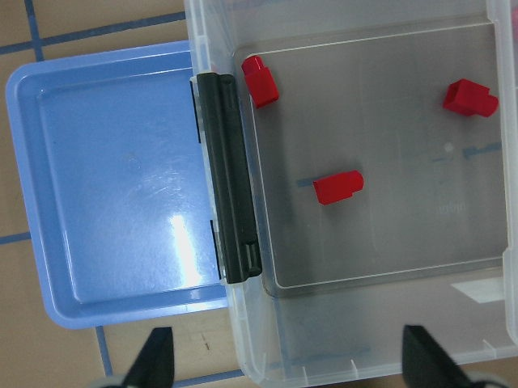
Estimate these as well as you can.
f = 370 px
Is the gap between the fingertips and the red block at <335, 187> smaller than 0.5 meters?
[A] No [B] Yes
[B]
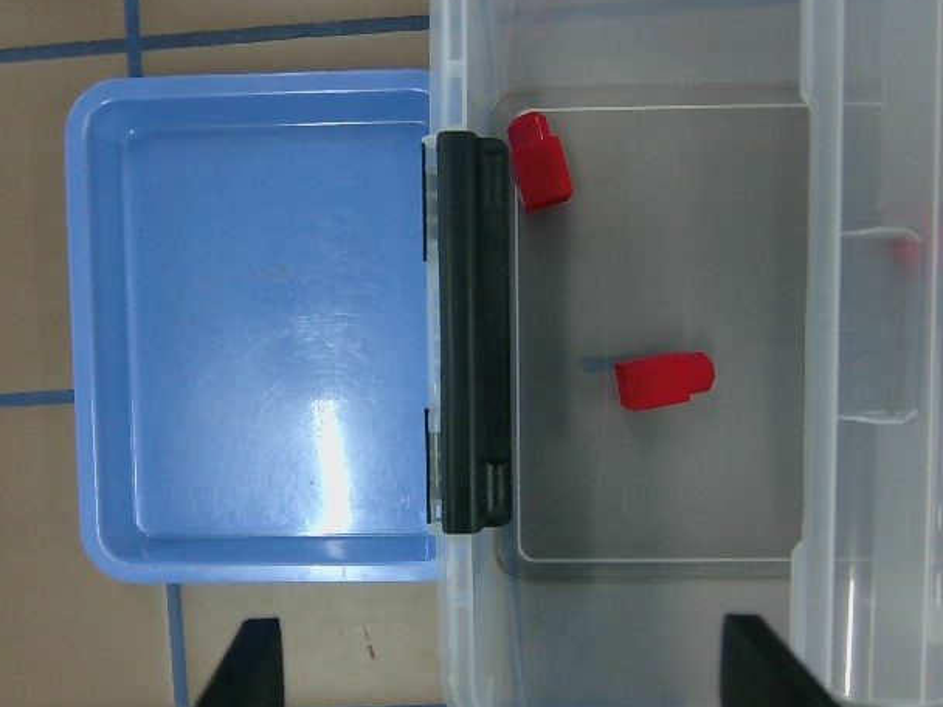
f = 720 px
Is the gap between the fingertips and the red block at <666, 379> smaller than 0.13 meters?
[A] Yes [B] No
[B]
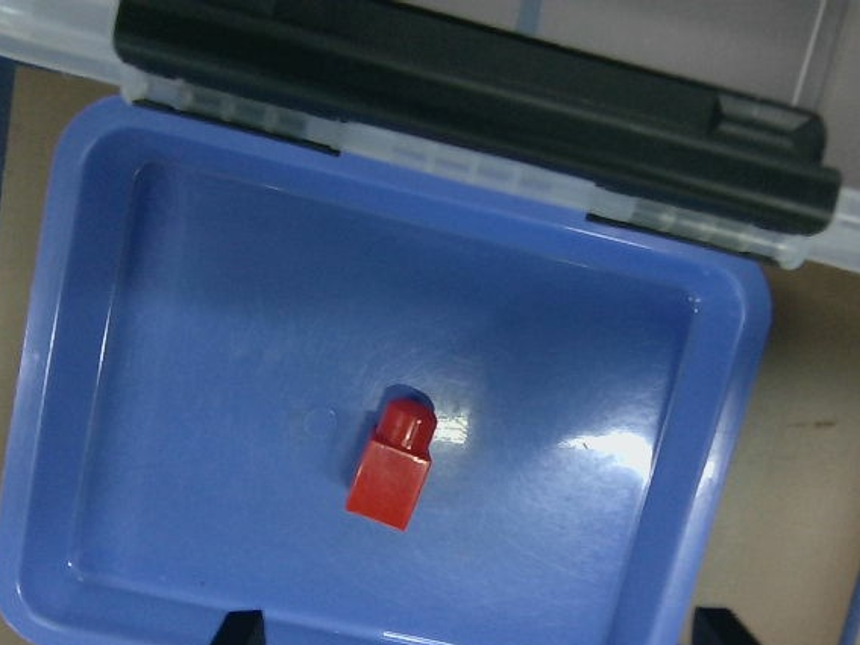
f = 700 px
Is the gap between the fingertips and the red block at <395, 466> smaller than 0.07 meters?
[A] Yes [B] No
[B]
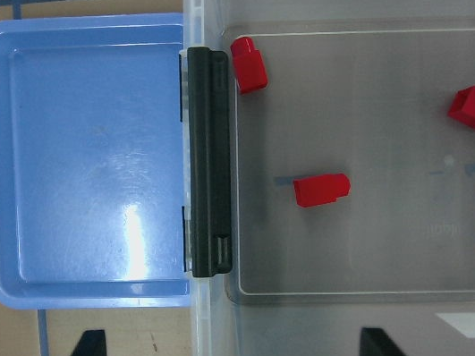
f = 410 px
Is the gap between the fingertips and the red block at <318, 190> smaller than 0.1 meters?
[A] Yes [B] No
[B]
